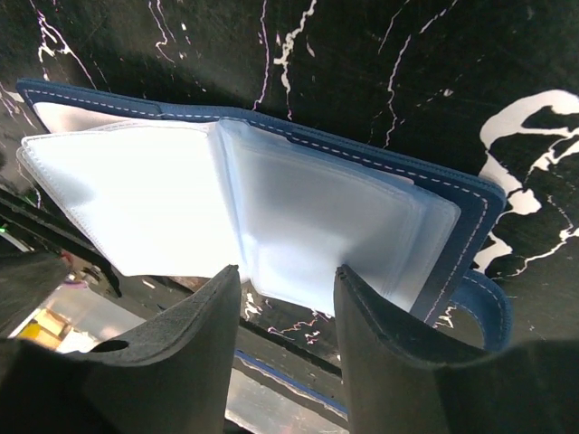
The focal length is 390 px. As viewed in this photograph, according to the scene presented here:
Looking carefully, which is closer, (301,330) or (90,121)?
(90,121)

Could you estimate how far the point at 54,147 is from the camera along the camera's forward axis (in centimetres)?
13.5

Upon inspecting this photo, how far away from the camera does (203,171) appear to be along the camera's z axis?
0.136m

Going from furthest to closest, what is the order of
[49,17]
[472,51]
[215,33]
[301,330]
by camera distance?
[301,330], [49,17], [215,33], [472,51]

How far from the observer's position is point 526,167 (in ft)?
0.299

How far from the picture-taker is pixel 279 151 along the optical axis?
0.115m

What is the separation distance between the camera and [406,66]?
0.283 ft

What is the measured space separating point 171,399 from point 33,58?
0.147 m

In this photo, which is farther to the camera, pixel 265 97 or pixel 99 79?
pixel 99 79

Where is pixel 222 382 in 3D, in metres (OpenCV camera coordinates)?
(-0.018, 0.044, 0.102)

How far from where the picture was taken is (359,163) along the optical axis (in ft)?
0.357

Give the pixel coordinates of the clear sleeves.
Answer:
(332, 227)

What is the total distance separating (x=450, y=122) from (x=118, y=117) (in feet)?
0.333

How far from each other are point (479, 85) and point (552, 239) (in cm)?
4.9

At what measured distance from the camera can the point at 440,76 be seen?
3.32 inches

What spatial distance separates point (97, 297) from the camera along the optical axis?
44.4 cm

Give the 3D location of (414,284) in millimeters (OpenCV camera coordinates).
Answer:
(42, 23, 131)
